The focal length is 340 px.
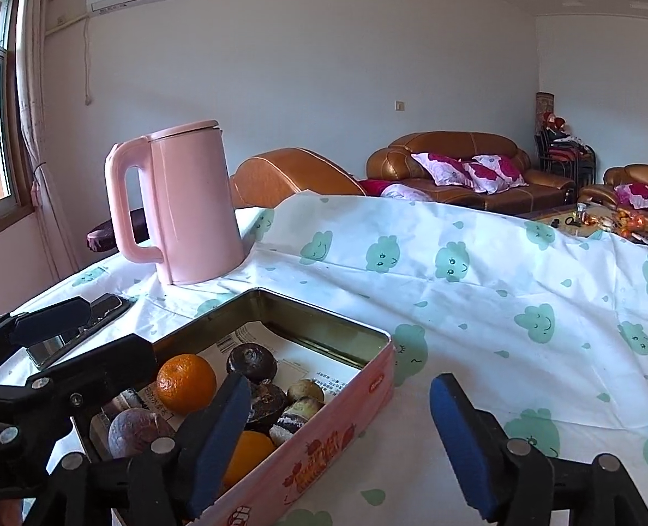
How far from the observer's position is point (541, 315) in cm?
28.9

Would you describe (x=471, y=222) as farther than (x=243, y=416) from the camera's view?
Yes

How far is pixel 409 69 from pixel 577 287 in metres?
3.024

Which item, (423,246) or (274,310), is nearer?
(274,310)

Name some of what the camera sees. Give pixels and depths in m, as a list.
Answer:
- pink kettle (182, 203): 0.409 m
- pink tin box (312, 461): 0.159 m
- biggest orange (186, 383): 0.208 m

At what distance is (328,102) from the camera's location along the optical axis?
2489 millimetres

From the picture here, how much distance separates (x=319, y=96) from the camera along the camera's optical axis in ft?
8.020

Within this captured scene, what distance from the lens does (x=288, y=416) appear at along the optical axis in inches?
6.84

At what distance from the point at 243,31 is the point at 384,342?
103.54 inches

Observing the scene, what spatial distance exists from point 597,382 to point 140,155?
0.542 m

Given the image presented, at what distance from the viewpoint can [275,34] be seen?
2128 millimetres

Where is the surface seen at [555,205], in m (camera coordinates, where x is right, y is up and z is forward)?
(2.183, 0.603, 2.614)

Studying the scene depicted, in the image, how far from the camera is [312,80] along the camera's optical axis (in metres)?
2.376

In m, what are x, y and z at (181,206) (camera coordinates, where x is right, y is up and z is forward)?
(-0.188, 0.076, 0.410)

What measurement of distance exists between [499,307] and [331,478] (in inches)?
9.83

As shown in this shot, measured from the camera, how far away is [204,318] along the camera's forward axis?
26.6cm

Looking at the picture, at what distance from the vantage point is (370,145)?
2755 mm

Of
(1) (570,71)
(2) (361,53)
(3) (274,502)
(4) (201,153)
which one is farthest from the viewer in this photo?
(1) (570,71)
